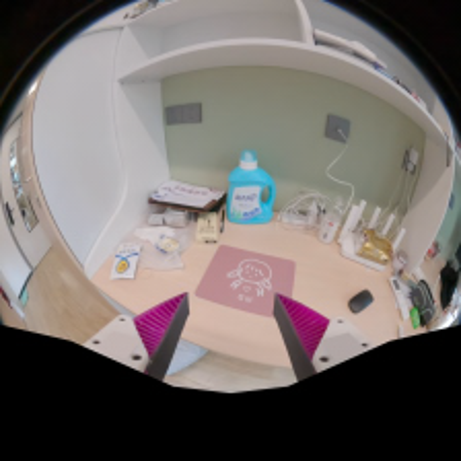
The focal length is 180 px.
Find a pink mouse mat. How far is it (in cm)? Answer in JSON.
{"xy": [243, 280], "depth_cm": 50.6}
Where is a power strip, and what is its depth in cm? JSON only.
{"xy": [328, 229], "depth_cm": 57.5}
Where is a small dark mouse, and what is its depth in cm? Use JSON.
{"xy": [361, 301], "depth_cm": 39.7}
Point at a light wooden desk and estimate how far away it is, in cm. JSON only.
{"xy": [227, 342], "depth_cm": 36.7}
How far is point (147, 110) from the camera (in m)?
0.532
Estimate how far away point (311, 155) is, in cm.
57.0
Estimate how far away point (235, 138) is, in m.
0.626
